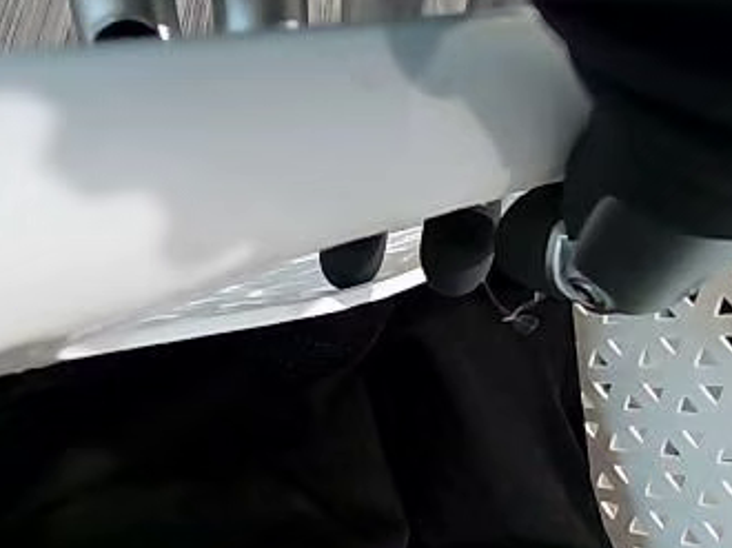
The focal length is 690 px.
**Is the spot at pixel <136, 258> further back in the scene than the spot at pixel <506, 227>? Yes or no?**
no

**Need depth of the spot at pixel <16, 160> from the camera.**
2.8 inches

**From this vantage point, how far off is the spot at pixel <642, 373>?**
9.9 inches

